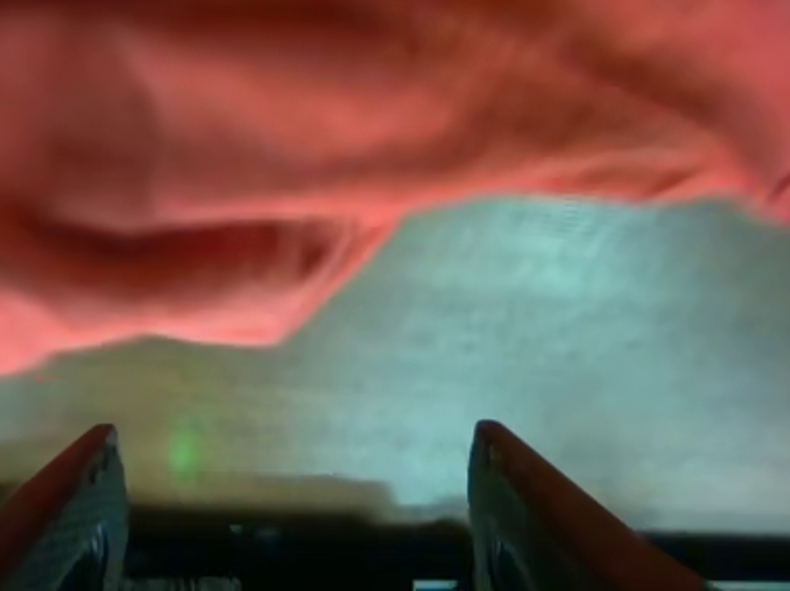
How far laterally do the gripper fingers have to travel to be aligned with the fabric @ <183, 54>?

2.2 cm to the left.

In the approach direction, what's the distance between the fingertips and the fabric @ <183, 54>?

About 6.0 cm.

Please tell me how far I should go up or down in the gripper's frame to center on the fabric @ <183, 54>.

4.4 cm up.

